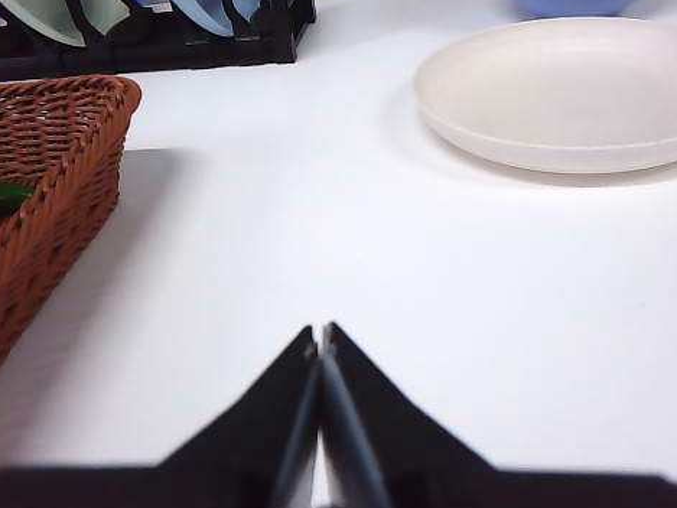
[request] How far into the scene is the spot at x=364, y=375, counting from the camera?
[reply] about 4.2 inches
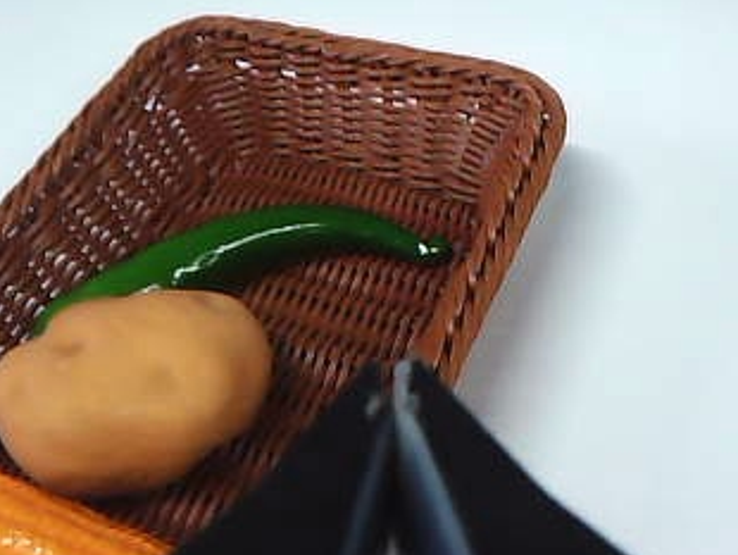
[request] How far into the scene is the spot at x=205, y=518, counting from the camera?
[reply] about 15.2 inches
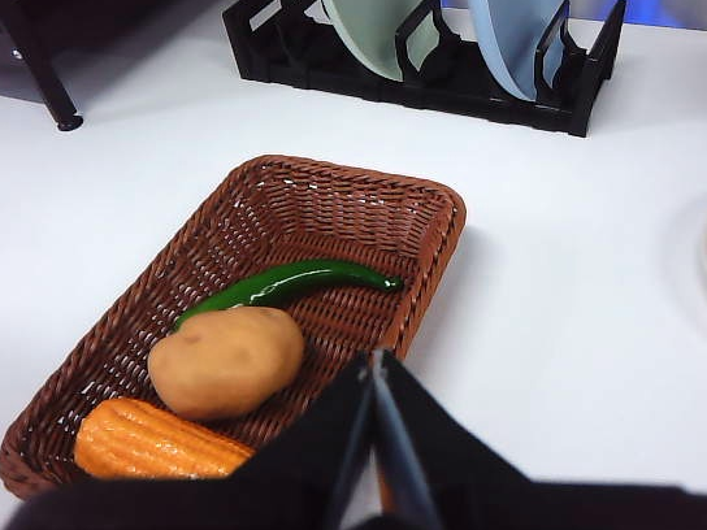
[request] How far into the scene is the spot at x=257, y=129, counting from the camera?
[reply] about 25.9 inches
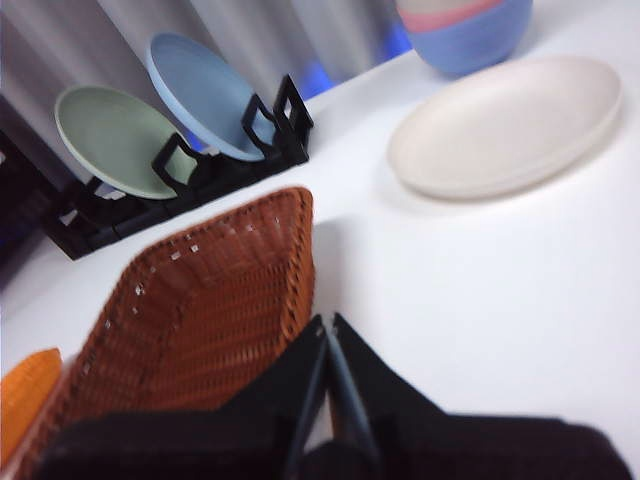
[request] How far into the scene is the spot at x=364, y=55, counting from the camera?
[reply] about 30.6 inches
